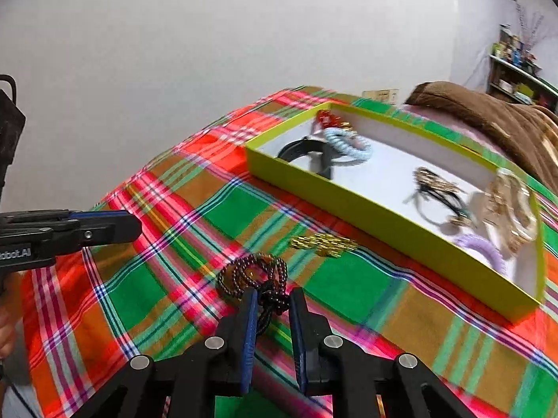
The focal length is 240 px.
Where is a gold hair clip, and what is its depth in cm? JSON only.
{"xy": [322, 244], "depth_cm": 17.0}
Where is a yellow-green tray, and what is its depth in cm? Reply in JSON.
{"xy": [383, 210], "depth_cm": 14.3}
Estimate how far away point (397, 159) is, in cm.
22.8
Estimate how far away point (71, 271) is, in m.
0.179
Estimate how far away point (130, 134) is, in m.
0.709
